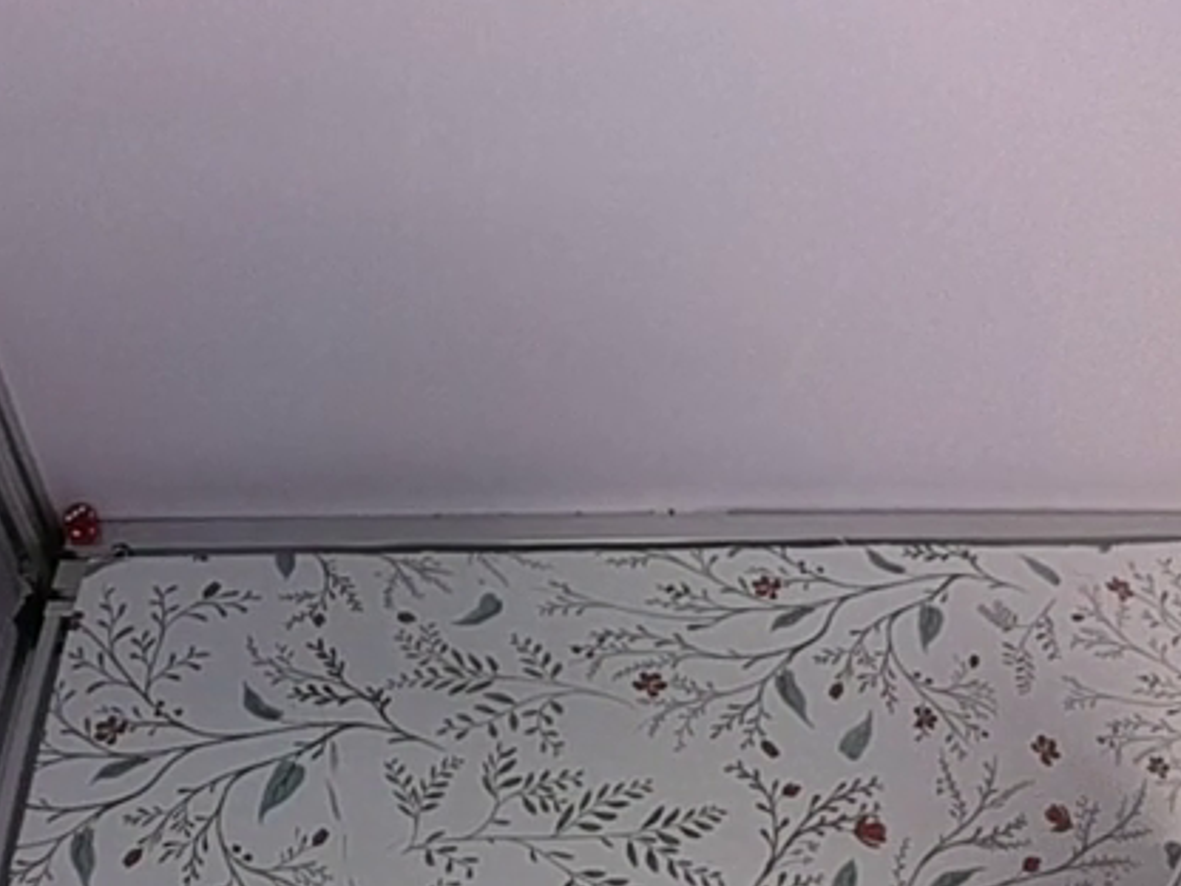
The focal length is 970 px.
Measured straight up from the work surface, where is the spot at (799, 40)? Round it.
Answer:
10 in
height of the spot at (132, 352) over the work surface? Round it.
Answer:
4 in
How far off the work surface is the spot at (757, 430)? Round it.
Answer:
2 in
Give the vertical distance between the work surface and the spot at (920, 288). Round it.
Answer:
6 in
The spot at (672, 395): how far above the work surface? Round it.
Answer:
3 in
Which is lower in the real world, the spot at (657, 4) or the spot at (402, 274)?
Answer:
the spot at (402, 274)
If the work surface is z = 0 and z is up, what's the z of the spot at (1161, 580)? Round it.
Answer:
0 in
